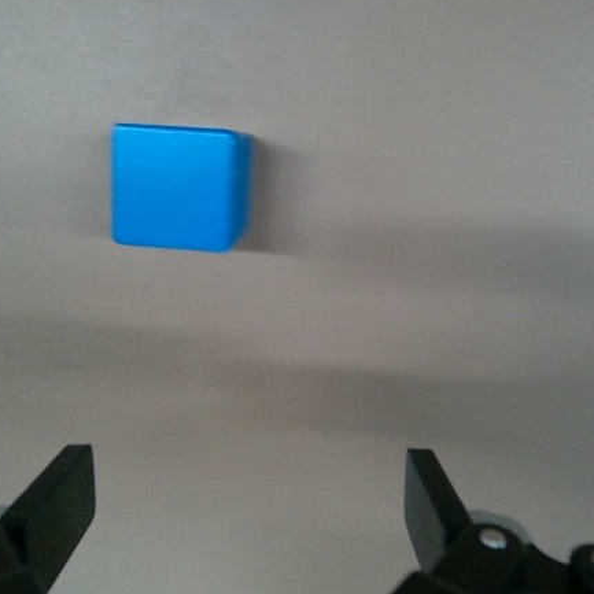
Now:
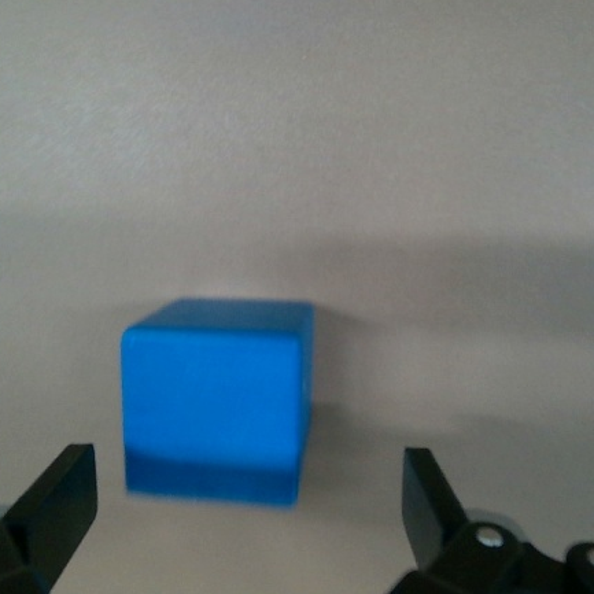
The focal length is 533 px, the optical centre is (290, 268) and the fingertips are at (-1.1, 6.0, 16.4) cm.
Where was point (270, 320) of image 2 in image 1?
[219, 133]
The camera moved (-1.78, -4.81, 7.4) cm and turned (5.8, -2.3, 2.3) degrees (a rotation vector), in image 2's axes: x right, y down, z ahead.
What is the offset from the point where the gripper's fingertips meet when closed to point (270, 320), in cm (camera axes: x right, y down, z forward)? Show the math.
In image 1: (219, 133)
Lens distortion: small
Without the rotation = (219, 133) rotated by (-5.8, 2.3, -2.3) degrees = (238, 192)
Disparity in y = 192 − 320 = -128 px
Pixels from centre = 192 − 268 = -76 px
Depth = (focal length × move down − pixels from centre × move ahead) / disparity = (533 × (-4.81) − (-76) × 7.4) / (-128) = (-2563.73 − (-562.4)) / (-128) = -2001.33 / (-128) = 15.6 cm
Right of the camera = (x − centre x) × depth / focal length = (270 − 290) × 15.6 / 533 = -0.6 cm
Down from the camera = (y − centre y) × depth / focal length = (320 − 268) × 15.6 / 533 = 1.5 cm
From the fingertips = (right, down, depth) − fingertips = (-0.6, 1.5, 15.6) − (-1.1, 6.0, 16.4) = (0.5, -4.5, -0.8) cm
Between the fingers? no
